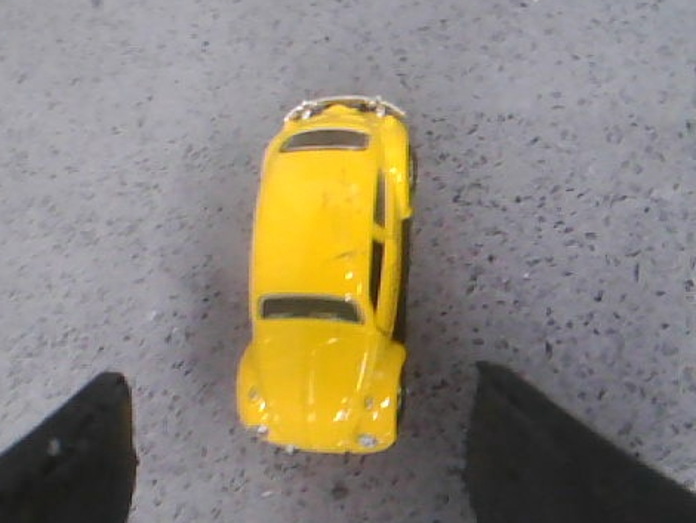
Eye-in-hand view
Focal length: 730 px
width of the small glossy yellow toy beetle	4.5 centimetres.
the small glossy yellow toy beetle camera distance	19.9 centimetres.
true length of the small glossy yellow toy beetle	11.1 centimetres.
